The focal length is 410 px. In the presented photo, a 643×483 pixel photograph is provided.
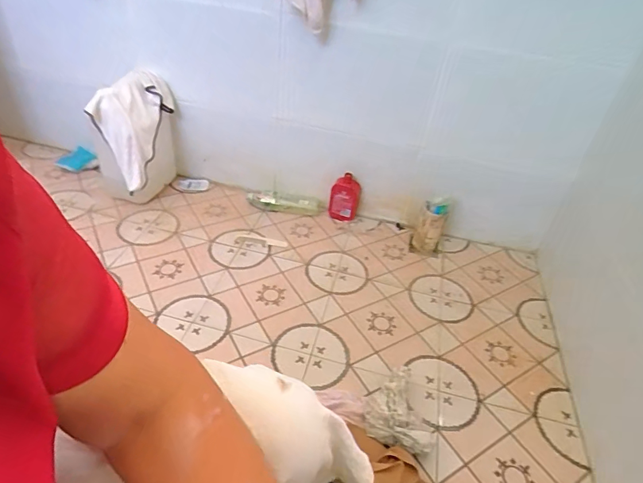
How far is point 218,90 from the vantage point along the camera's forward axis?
4.424 ft

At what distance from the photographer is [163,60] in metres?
1.338

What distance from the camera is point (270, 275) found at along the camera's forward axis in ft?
3.732

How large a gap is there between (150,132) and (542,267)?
4.054 feet

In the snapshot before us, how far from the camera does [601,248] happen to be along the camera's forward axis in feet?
3.667

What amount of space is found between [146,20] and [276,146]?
537mm

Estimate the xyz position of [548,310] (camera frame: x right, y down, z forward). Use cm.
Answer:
(61.5, 18.7, 112.0)

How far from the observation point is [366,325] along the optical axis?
3.398 ft

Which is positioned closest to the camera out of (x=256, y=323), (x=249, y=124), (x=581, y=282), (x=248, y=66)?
(x=256, y=323)

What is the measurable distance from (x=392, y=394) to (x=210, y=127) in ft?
3.410

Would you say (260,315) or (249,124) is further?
(249,124)

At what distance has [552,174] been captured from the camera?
47.92 inches

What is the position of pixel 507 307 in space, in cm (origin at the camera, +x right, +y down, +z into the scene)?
(50.4, 17.9, 111.8)

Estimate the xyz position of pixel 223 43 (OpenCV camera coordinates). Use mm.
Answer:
(-291, -585, 1223)

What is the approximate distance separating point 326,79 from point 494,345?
2.834ft

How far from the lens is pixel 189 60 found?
4.311ft

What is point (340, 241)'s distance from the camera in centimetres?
127.1

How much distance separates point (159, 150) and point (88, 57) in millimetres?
446

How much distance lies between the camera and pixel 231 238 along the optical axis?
1.233m

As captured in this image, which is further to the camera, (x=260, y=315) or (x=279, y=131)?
(x=279, y=131)

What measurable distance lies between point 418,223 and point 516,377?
0.517m

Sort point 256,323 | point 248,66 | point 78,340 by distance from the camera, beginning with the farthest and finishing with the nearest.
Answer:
1. point 248,66
2. point 256,323
3. point 78,340

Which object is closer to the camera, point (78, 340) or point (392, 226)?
point (78, 340)
